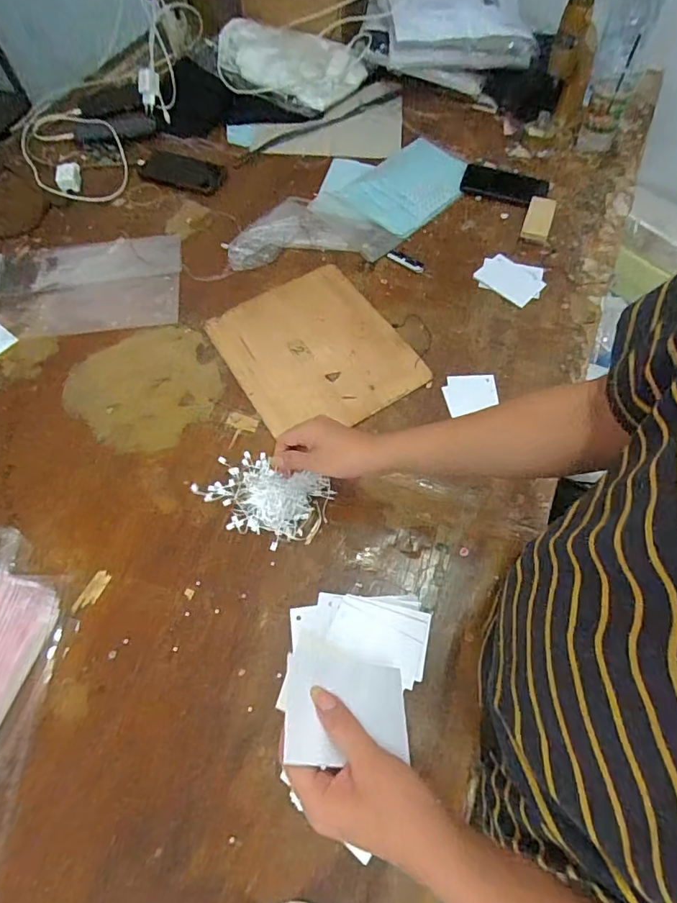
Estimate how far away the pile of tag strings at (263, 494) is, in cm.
63.2
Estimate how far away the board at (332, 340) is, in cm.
75.2
